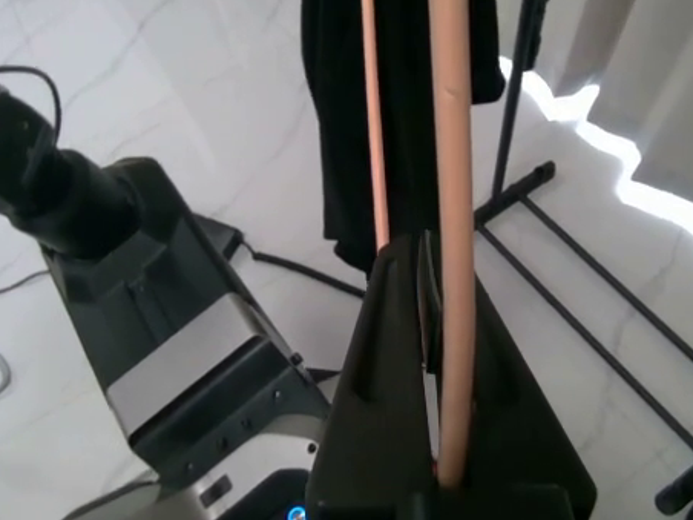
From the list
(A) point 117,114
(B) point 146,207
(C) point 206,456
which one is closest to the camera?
(C) point 206,456

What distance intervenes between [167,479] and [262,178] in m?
1.093

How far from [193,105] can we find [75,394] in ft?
3.038

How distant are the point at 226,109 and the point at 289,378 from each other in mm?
1323

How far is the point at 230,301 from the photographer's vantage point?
44.8 cm

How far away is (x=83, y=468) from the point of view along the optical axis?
113.1 cm

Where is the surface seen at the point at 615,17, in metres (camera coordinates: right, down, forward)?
(0.632, -0.570, 1.116)

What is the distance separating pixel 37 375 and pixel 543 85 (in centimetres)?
156.1

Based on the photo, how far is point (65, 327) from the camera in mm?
1303

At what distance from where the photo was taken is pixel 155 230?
19.52 inches

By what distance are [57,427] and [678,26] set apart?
1.639 meters

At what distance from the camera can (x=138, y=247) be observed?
49.2 centimetres

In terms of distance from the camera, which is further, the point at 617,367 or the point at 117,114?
the point at 117,114

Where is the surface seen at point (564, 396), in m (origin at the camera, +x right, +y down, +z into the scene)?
(0.471, 0.293, 1.036)

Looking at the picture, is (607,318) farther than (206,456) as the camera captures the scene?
Yes

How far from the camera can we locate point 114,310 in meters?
0.478

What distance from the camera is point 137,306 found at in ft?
1.551

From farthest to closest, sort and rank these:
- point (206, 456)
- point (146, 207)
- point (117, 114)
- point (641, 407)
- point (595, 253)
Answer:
point (117, 114)
point (595, 253)
point (641, 407)
point (146, 207)
point (206, 456)

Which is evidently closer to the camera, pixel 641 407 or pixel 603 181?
pixel 641 407

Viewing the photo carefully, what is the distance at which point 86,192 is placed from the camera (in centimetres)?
44.7

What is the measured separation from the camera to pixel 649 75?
1101mm

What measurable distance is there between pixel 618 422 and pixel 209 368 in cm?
92.0

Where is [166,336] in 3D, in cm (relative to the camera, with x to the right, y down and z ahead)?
(-16.0, 6.8, 45.2)
